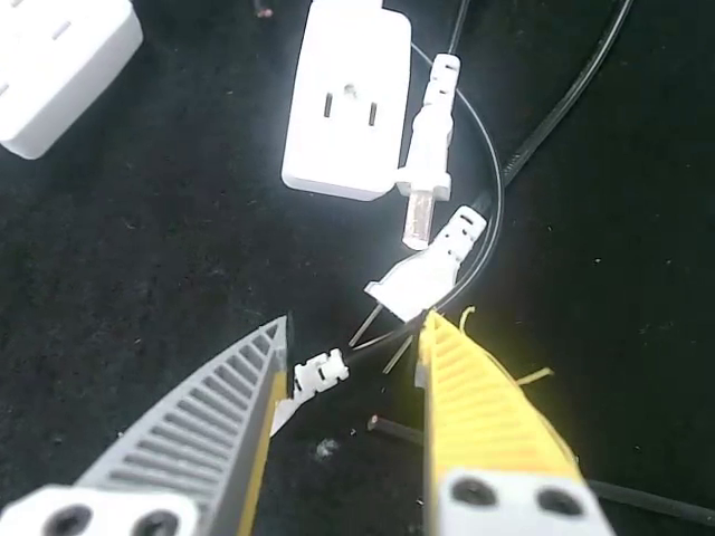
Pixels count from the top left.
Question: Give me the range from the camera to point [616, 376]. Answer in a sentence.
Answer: Looking through the camera, point [616, 376] is about 159 mm away.

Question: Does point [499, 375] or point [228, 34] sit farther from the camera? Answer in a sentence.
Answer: Between point [499, 375] and point [228, 34], the greater distance from the camera belongs to point [228, 34].

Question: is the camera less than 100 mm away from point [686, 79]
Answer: no

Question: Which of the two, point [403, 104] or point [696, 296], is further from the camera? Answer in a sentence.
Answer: Comparing how far point [403, 104] and point [696, 296] are from the camera, the farther is point [696, 296].

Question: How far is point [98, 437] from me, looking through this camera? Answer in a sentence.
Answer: From the viewpoint of this photo, point [98, 437] is 147 mm away.

